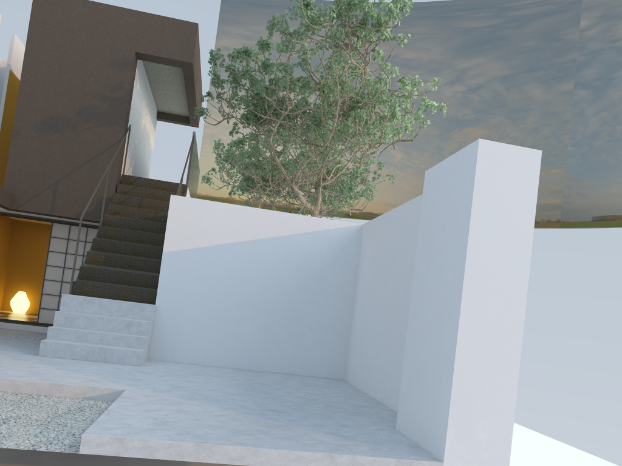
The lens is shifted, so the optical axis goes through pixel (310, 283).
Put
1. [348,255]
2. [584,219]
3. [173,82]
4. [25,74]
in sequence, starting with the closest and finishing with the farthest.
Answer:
[348,255], [25,74], [173,82], [584,219]

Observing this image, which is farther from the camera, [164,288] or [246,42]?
[246,42]

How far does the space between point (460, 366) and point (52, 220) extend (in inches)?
331

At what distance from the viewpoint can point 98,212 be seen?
915 centimetres

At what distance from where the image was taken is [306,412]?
4816 mm

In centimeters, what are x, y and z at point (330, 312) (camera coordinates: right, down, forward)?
(28, 41, 763)

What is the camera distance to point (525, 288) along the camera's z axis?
3768 mm

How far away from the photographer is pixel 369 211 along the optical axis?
69.2 feet

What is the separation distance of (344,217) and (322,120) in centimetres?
1223

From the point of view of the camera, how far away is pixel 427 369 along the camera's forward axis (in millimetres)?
4083

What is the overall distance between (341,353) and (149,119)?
7390 mm

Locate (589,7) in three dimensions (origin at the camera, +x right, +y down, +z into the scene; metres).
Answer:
(9.55, -9.48, 18.40)

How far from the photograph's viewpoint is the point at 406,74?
21176 millimetres

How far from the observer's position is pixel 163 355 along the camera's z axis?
720cm

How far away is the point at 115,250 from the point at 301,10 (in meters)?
4.27

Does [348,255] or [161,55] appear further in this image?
[161,55]

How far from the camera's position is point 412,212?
5745 millimetres

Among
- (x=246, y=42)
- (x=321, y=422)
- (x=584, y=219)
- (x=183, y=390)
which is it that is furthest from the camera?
(x=246, y=42)

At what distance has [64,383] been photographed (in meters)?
4.74

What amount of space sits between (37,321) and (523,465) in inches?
327

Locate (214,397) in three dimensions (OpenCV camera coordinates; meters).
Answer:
(-0.90, 1.06, 5.00)

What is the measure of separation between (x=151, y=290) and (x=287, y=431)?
14.1 ft

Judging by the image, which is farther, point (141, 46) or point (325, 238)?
point (141, 46)
